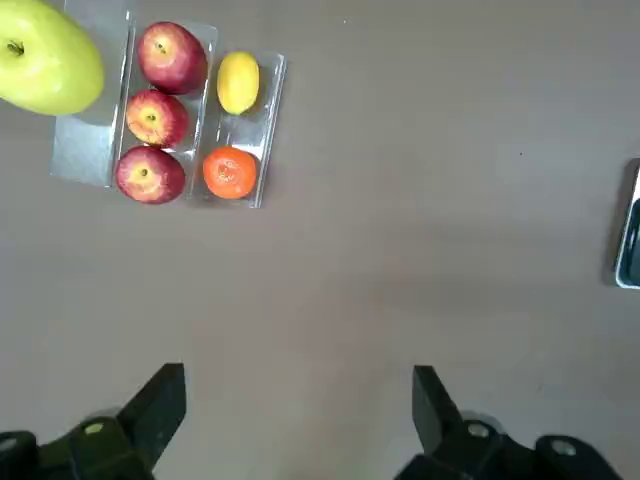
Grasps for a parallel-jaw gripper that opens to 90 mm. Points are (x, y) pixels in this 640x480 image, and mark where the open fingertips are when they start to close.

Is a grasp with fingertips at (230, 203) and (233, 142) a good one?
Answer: Yes

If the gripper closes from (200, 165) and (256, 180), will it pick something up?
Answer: No

